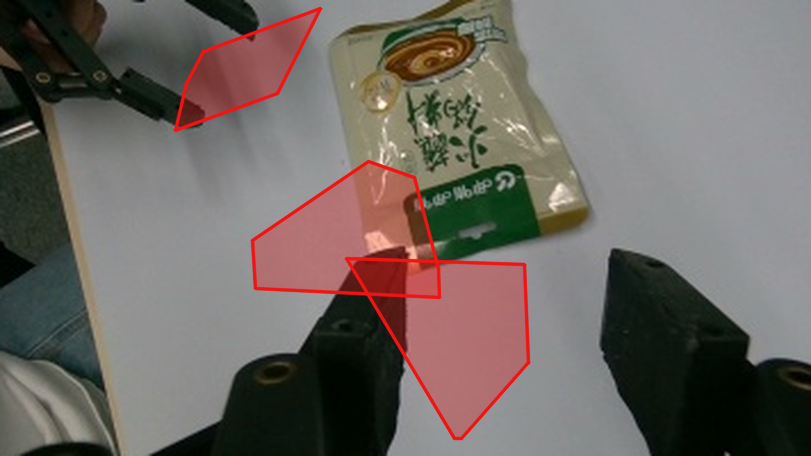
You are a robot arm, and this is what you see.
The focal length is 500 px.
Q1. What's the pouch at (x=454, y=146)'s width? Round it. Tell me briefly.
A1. About 13cm.

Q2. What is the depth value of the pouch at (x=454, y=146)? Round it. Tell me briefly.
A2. Roughly 31cm.

